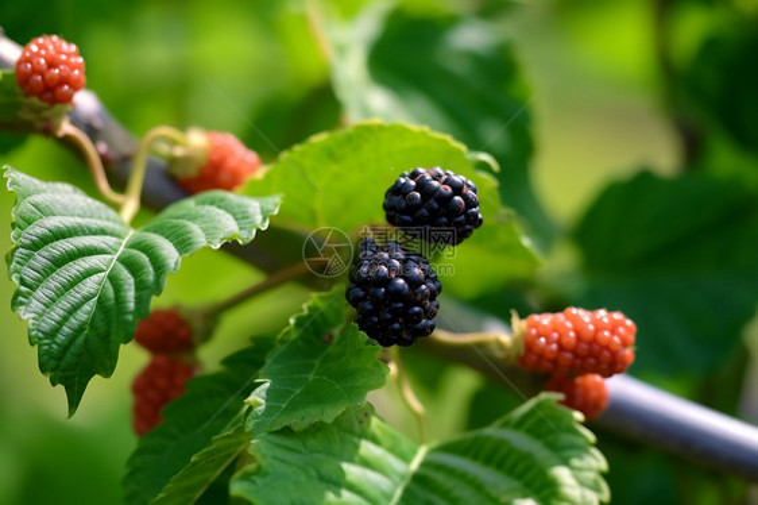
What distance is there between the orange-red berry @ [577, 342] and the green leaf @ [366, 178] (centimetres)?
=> ~5.3 centimetres
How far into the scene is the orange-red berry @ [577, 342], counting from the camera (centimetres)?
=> ~25.4 centimetres
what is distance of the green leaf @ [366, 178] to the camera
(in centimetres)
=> ~26.2 centimetres
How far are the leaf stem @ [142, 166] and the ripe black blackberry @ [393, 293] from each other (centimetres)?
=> ~7.1 centimetres
